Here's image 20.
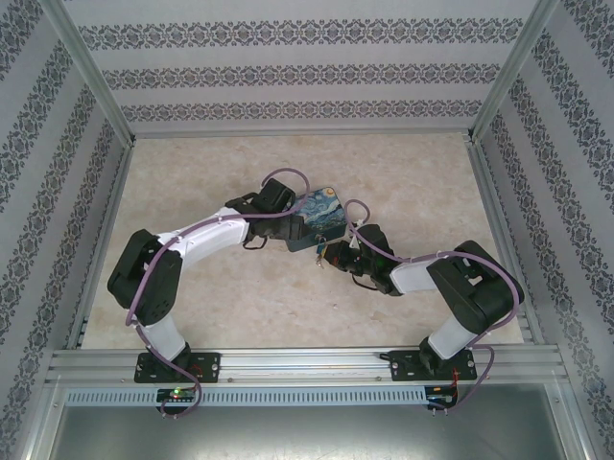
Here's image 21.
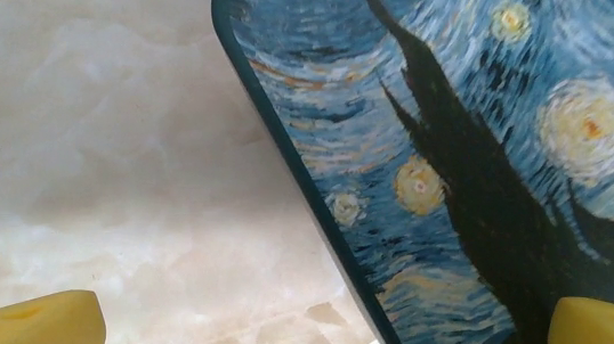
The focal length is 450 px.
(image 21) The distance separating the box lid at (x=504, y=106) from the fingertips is 5.8 cm.
